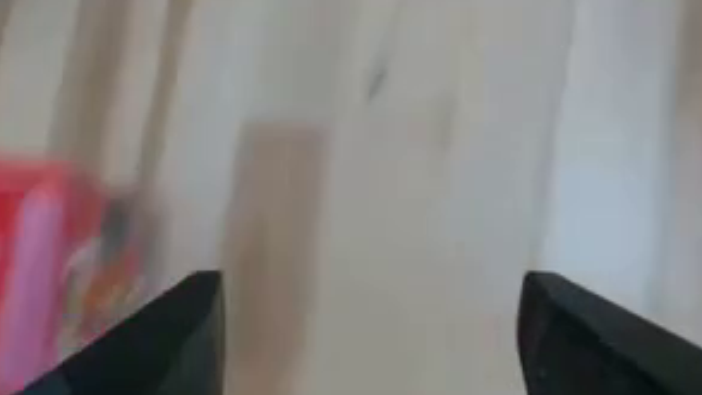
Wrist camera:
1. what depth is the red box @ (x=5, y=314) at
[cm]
roughly 20.8 cm
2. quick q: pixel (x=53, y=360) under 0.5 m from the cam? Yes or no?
yes
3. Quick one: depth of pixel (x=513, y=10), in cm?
roughly 33.8 cm
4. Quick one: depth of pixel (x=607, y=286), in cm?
roughly 32.1 cm
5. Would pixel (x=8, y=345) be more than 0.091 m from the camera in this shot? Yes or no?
yes
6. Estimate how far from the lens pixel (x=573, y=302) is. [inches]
roughly 3.8 in
